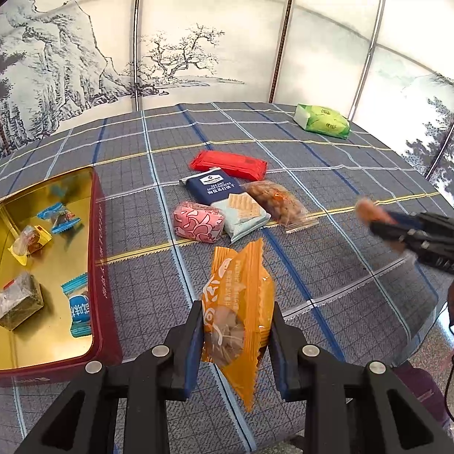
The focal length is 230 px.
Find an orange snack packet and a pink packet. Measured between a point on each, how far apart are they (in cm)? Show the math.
Orange snack packet: pixel (237, 305), depth ≈ 9.1 cm
Pink packet: pixel (198, 222), depth ≈ 22.0 cm
Difference across the image ≈ 6.3 cm
Depth difference = 22.0 − 9.1 = 12.9 cm
Straight-line distance = √(difference across the image² + depth difference²) = √(6.3² + 12.9²) = 14.4 cm
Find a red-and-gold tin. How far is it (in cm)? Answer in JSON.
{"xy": [99, 257], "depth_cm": 17.9}
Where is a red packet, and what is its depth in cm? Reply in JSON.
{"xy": [228, 163], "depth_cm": 32.2}
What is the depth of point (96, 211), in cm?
20.0
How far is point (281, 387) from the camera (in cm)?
6.6
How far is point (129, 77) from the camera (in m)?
0.50
